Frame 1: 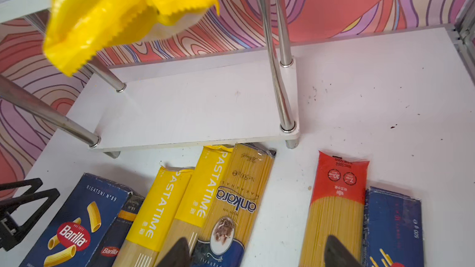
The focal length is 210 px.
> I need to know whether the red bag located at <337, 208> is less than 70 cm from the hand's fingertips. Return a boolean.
True
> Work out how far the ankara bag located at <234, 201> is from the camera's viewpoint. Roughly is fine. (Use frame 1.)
38 cm
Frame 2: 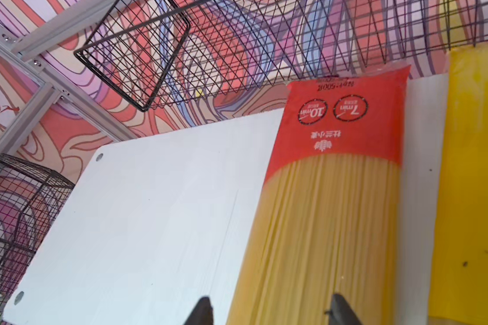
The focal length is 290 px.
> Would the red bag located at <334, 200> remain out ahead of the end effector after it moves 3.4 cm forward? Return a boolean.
True
